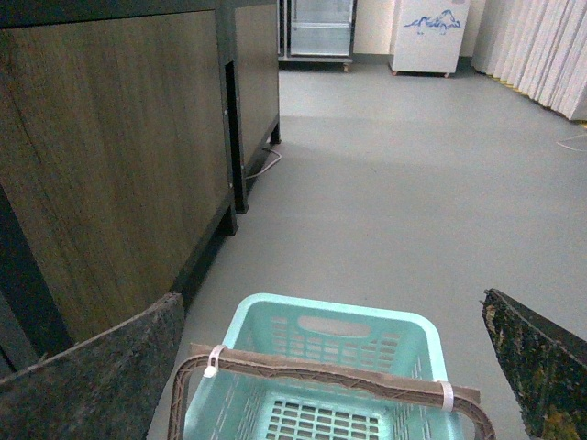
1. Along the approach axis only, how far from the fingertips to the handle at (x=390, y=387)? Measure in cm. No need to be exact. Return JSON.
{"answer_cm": 12}
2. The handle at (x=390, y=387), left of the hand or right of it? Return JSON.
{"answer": "right"}
